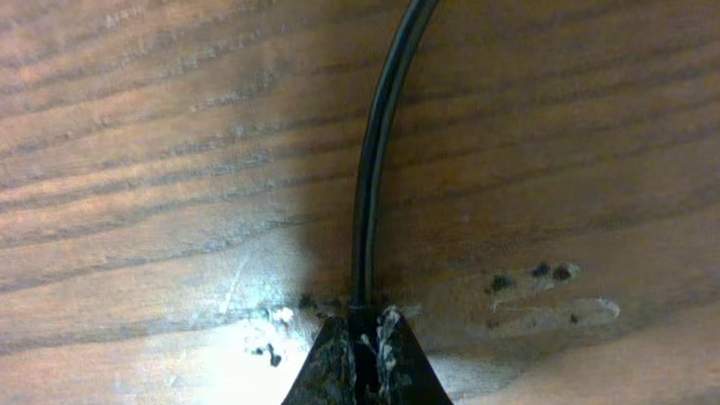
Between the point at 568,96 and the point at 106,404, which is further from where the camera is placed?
the point at 106,404

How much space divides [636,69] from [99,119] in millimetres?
110

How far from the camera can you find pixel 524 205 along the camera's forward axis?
0.090 m

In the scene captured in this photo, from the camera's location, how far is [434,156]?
0.089 m

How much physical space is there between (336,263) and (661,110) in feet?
0.232

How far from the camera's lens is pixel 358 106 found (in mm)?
89

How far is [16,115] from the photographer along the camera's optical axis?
0.098 metres

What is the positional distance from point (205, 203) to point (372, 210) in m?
0.037

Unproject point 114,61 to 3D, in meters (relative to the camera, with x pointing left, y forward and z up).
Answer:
(0.052, 0.093, 0.030)

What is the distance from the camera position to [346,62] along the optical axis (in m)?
0.087

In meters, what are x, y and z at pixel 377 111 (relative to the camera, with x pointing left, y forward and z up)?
(-0.004, 0.088, 0.018)

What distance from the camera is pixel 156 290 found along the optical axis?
0.104 m

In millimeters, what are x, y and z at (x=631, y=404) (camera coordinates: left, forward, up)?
(-60, 97, -45)

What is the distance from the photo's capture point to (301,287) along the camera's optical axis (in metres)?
0.099

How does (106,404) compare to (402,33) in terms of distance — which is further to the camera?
(106,404)

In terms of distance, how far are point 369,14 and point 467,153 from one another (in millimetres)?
33

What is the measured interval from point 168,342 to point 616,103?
0.112 metres

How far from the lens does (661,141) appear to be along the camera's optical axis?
0.084 meters

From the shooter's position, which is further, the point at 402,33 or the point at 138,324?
the point at 138,324

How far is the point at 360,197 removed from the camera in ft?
0.302
